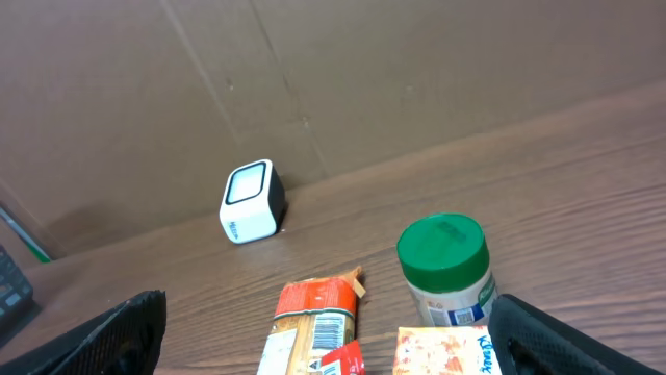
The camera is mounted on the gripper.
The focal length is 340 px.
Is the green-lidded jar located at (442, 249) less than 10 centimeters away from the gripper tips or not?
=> No
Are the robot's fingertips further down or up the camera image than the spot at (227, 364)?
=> Up
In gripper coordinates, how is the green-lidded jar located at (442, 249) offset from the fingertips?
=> Right by 8.2 centimeters; down by 7.4 centimeters; forward by 13.5 centimeters
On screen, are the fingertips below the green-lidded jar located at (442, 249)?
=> Yes
